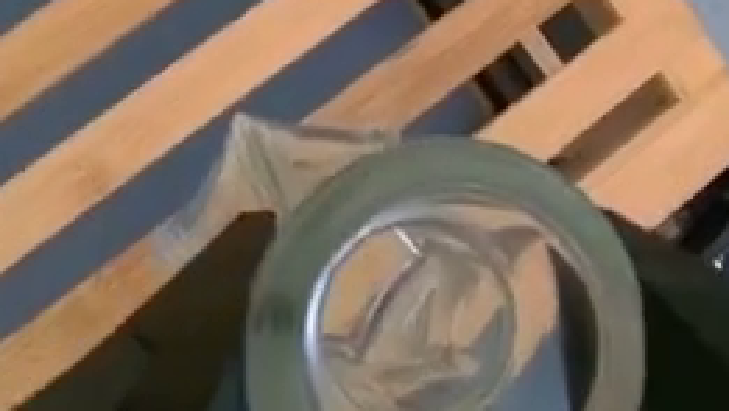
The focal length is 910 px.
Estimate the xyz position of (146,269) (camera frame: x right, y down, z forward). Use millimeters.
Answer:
(-48, 14, 202)

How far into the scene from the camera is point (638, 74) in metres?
0.222

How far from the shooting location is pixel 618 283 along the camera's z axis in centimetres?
8.9

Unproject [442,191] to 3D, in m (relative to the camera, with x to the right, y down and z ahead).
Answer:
(0.007, -0.002, 0.087)

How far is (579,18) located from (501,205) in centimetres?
14.6

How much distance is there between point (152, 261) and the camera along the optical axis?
0.663ft

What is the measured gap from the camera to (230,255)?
0.304 feet

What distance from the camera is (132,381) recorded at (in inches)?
2.66

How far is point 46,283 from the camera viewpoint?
11.35 inches

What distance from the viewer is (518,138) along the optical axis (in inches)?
8.54

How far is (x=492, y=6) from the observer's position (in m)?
0.214

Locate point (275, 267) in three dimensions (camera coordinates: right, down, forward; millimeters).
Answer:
(-8, 5, 84)

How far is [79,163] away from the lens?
0.198 meters

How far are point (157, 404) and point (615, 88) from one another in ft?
0.585
